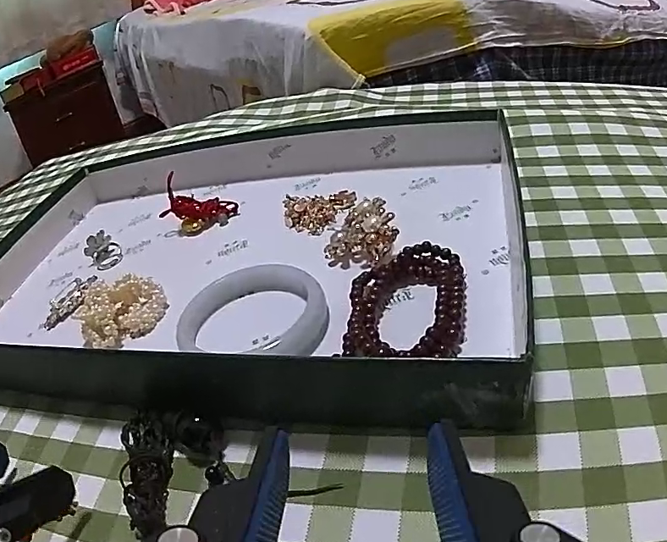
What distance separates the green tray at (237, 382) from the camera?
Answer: 0.176 m
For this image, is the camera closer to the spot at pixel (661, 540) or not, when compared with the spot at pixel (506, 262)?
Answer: yes
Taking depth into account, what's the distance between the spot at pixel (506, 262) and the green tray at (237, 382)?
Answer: 0.136 m
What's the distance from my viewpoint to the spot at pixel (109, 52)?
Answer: 2.166 m
